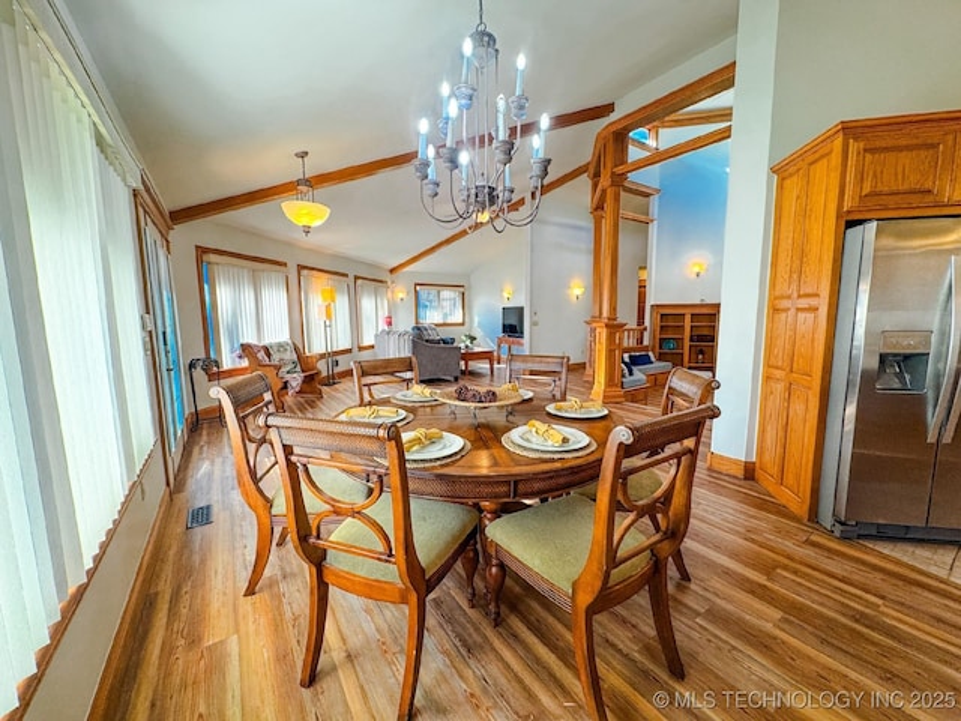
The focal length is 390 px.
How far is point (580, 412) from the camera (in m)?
1.828
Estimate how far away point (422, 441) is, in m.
1.396
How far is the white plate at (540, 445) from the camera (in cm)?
146.7
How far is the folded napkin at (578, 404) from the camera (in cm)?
189.6
